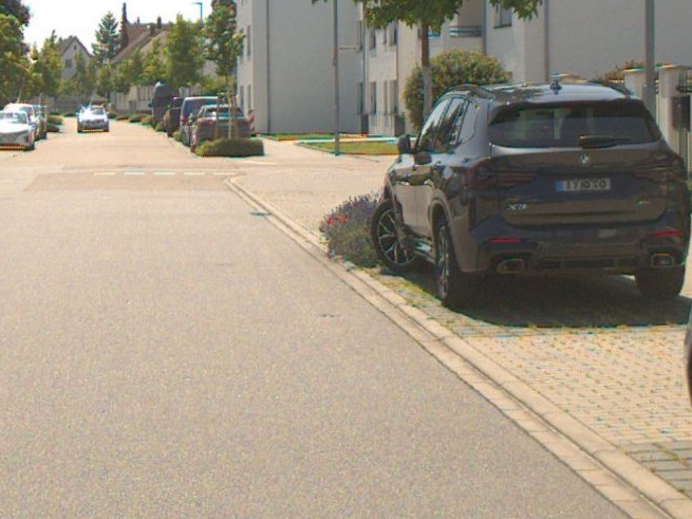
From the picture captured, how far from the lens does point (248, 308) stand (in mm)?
13805

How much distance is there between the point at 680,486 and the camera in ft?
24.0

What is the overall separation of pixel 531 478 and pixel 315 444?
1110 mm

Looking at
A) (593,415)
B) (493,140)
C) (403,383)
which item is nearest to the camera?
(593,415)

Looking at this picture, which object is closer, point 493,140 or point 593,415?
point 593,415

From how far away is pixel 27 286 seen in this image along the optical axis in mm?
15195

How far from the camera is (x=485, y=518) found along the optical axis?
22.2ft

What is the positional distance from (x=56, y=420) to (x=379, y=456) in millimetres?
1777

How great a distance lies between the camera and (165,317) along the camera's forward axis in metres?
13.1

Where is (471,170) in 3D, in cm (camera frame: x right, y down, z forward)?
(94, -64, 1295)

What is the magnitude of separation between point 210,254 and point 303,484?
12.0 metres

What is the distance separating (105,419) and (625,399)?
9.29 feet

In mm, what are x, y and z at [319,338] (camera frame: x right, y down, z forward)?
(-187, 518, 11957)

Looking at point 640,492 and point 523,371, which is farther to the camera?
point 523,371

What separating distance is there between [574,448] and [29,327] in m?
5.20

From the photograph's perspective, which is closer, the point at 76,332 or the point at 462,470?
the point at 462,470

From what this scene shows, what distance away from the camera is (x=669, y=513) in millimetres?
7089

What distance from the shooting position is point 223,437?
27.1ft

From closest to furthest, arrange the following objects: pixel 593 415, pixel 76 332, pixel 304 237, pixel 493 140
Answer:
1. pixel 593 415
2. pixel 76 332
3. pixel 493 140
4. pixel 304 237

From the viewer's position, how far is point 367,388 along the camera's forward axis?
32.7 feet

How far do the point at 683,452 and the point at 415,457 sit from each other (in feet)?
3.93

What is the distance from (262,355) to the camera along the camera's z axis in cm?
1118

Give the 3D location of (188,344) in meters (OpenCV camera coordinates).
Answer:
(-1.07, 0.54, 11.58)
